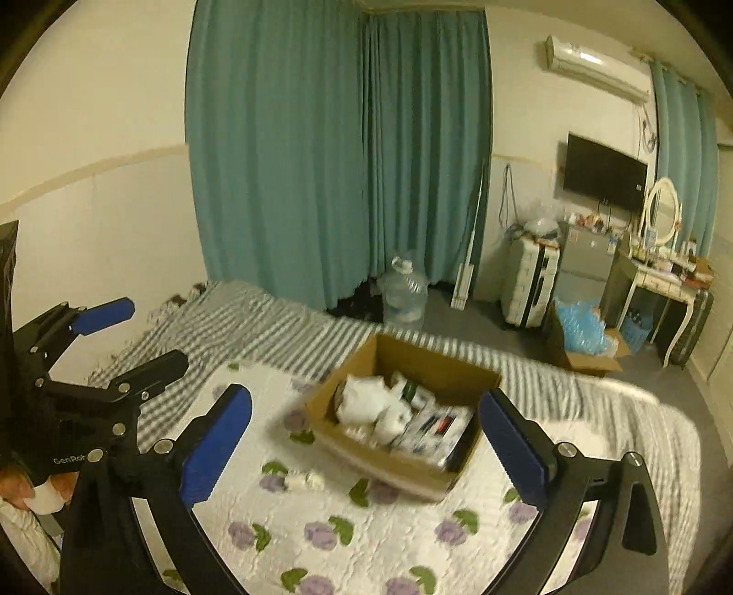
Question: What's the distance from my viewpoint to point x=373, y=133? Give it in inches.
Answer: 71.7

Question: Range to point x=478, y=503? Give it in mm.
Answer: 307

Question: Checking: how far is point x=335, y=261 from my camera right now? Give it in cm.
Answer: 183.1

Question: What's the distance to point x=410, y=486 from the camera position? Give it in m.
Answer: 0.301

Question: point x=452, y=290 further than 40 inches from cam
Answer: yes

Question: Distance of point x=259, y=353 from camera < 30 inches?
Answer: yes

